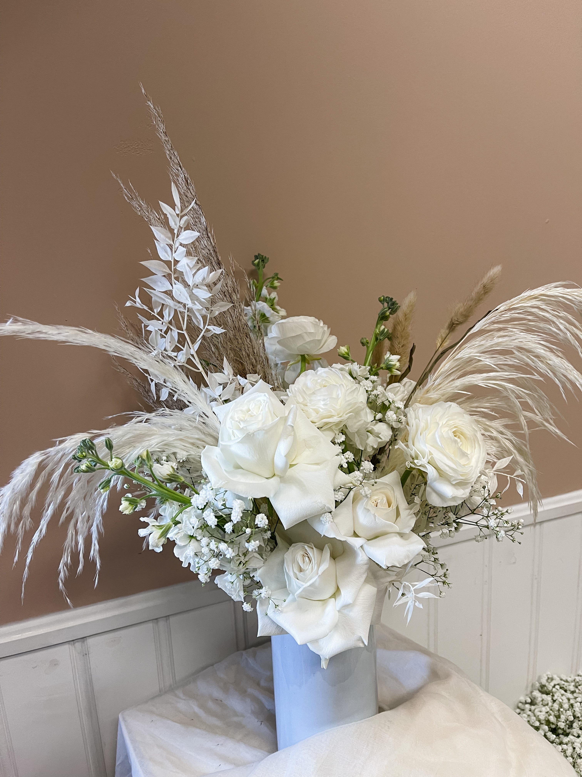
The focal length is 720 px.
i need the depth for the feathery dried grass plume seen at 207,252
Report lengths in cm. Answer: The feathery dried grass plume seen at 207,252 is at a depth of 74.6 centimeters.
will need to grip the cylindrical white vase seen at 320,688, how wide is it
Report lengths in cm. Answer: The width across the cylindrical white vase seen at 320,688 works out to 10.2 centimeters.
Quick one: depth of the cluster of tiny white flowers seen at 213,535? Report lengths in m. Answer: The camera is separated from the cluster of tiny white flowers seen at 213,535 by 0.663 meters.
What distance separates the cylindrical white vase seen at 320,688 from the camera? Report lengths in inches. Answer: The cylindrical white vase seen at 320,688 appears at a camera distance of 28.5 inches.
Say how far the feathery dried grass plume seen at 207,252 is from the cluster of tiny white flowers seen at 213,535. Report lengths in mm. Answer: From the feathery dried grass plume seen at 207,252 to the cluster of tiny white flowers seen at 213,535 it is 287 millimeters.
